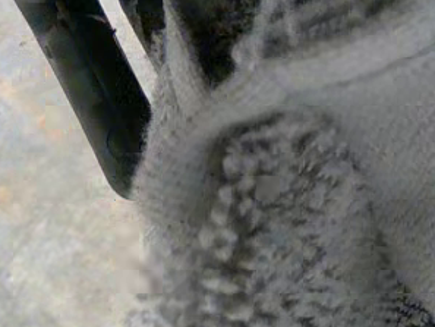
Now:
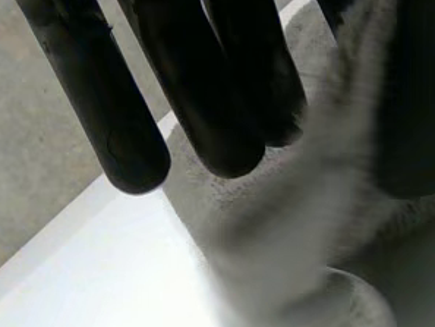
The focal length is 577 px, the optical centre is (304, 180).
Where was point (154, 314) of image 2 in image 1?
out of view
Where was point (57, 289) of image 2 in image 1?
out of view
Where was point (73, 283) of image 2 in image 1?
out of view
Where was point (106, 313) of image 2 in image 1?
out of view
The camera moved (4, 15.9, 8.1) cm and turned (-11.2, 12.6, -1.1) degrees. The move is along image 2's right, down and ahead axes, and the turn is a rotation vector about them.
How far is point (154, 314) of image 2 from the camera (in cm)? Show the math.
Same point in image 1: out of view, so can't triangulate
Depth ≈ 24.1 cm
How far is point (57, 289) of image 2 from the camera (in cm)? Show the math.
Same point in image 1: out of view, so can't triangulate
Depth ≈ 36.6 cm
